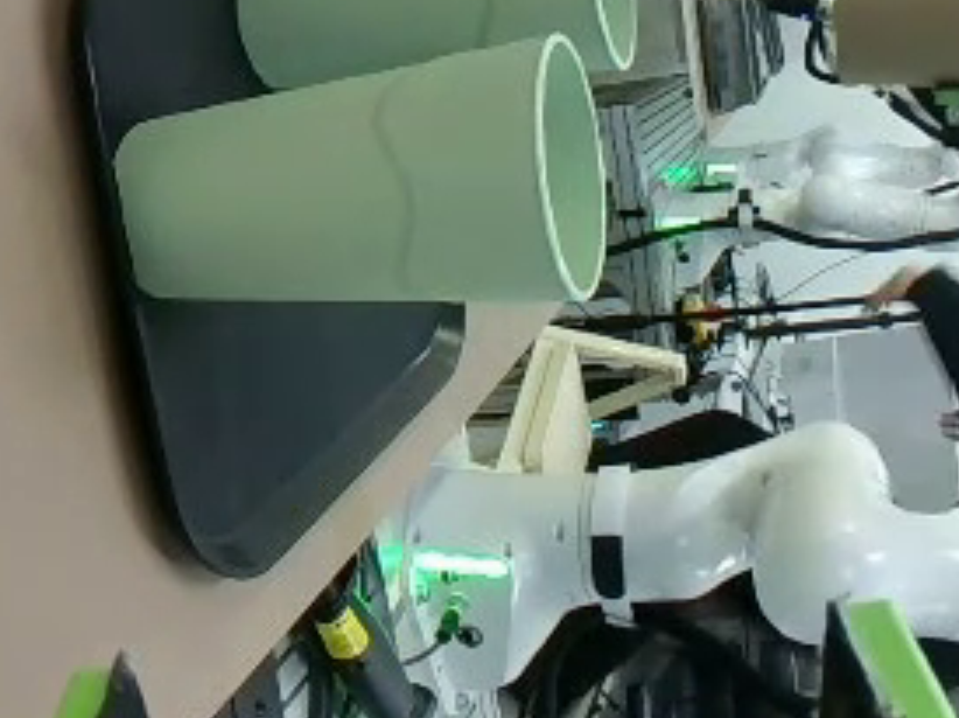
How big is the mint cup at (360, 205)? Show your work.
Actual size: about 16.1 cm
Edges: (132, 249), (600, 161)
Size in the image = sqrt((600 - 132)^2 + (249 - 161)^2) = 476 px
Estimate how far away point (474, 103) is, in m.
0.366
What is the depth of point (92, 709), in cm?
11.5
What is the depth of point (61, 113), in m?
0.401
